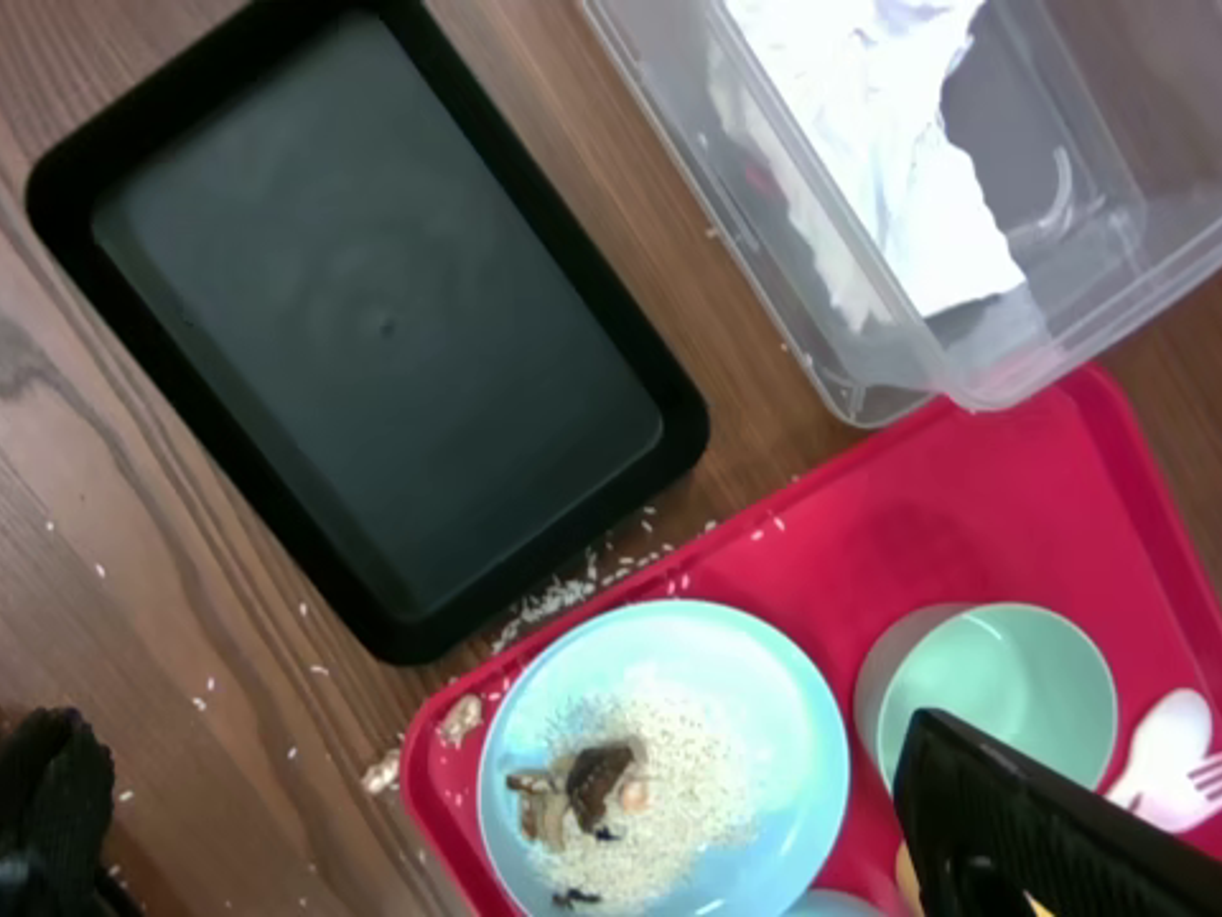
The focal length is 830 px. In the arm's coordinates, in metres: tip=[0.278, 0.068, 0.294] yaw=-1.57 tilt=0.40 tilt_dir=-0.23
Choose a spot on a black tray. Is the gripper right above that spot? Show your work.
Black tray: pixel (352, 284)
Going straight down, the gripper lands at: (441, 486)
Offset right in the picture: about -0.043 m
Offset up in the picture: about 0.097 m
Picture right, in the arm's axes = (cos(yaw), sin(yaw)) = (cos(-1.57), sin(-1.57)) = (0.001, -1.000)
Picture up, in the arm's axes = (-sin(yaw), cos(yaw)) = (1.000, 0.001)
Move = offset right * picture right + offset up * picture up = -0.043 * (0.001, -1.000) + 0.097 * (1.000, 0.001) = (0.097, 0.043) m
Goal = tip + move = (0.278, 0.068) + (0.097, 0.043) = (0.375, 0.111) m
Distance to move = sqrt(0.097^2 + 0.043^2) = 0.106 m
Lined up (within 0.02 m)? 0.106 >= 0.02, so no
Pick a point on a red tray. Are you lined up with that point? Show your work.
Red tray: pixel (986, 508)
Going straight down, the gripper lands at: (441, 486)
Offset right in the picture: about 0.285 m
Offset up in the picture: about -0.012 m
Picture right, in the arm's axes = (cos(yaw), sin(yaw)) = (cos(-1.57), sin(-1.57)) = (0.001, -1.000)
Picture up, in the arm's axes = (-sin(yaw), cos(yaw)) = (1.000, 0.001)
Move = offset right * picture right + offset up * picture up = 0.285 * (0.001, -1.000) + (-0.012) * (1.000, 0.001) = (-0.012, -0.285) m
Goal = tip + move = (0.278, 0.068) + (-0.012, -0.285) = (0.266, -0.217) m
Distance to move = sqrt((-0.012)^2 + (-0.285)^2) = 0.285 m
Lined up (within 0.02 m)? 0.285 >= 0.02, so no
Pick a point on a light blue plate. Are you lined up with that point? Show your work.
Light blue plate: pixel (696, 640)
Going straight down, the gripper lands at: (441, 486)
Offset right in the picture: about 0.128 m
Offset up in the picture: about -0.078 m
Picture right, in the arm's axes = (cos(yaw), sin(yaw)) = (cos(-1.57), sin(-1.57)) = (0.001, -1.000)
Picture up, in the arm's axes = (-sin(yaw), cos(yaw)) = (1.000, 0.001)
Move = offset right * picture right + offset up * picture up = 0.128 * (0.001, -1.000) + (-0.078) * (1.000, 0.001) = (-0.078, -0.128) m
Goal = tip + move = (0.278, 0.068) + (-0.078, -0.128) = (0.200, -0.060) m
Distance to move = sqrt((-0.078)^2 + (-0.128)^2) = 0.150 m
Lined up (within 0.02 m)? 0.150 >= 0.02, so no
